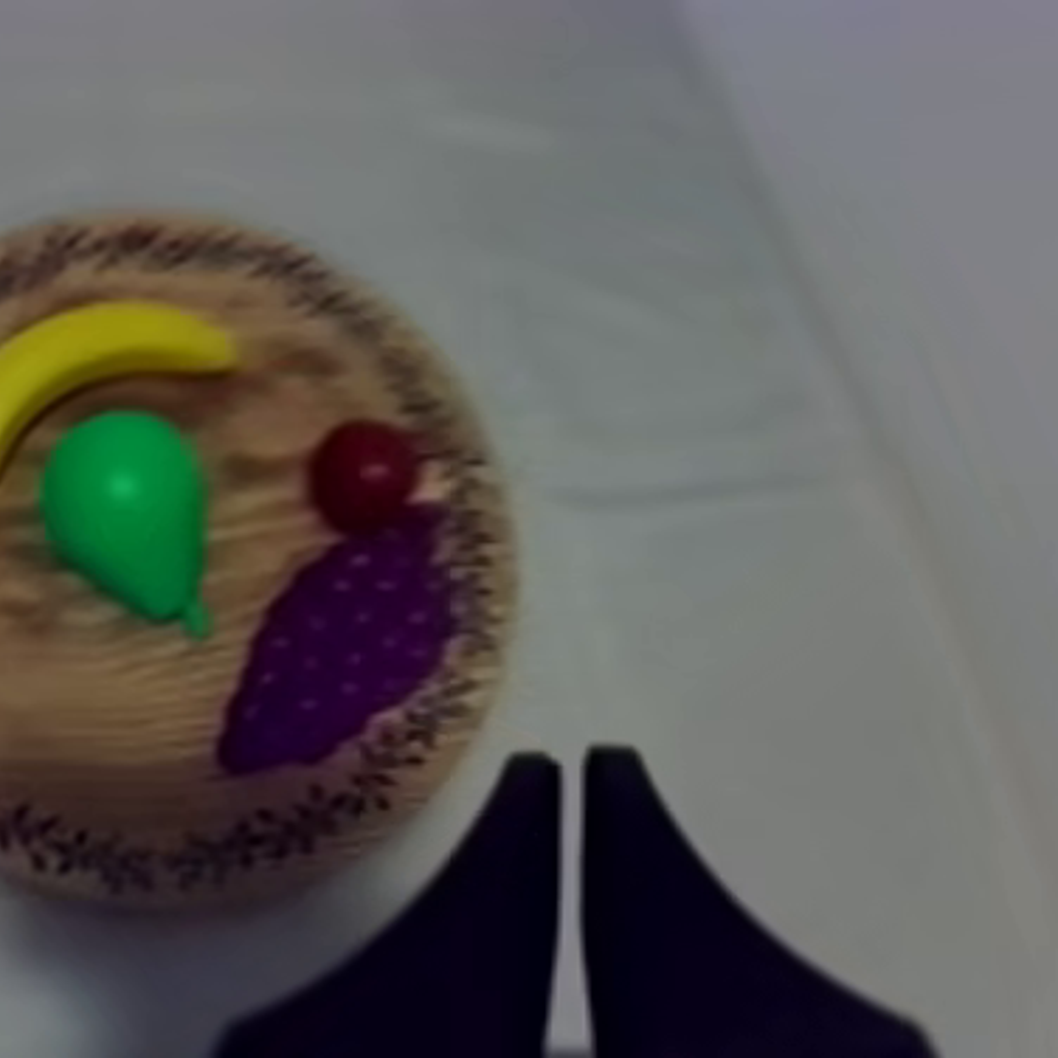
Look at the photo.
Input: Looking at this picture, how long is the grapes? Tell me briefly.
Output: Measured end to end, the grapes are approximately 117 mm.
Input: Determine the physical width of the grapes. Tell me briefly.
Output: The width of the grapes is 59 mm.
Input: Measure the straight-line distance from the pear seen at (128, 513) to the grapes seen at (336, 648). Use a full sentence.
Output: Measured point to point, the pear and the grapes are 92 mm apart.
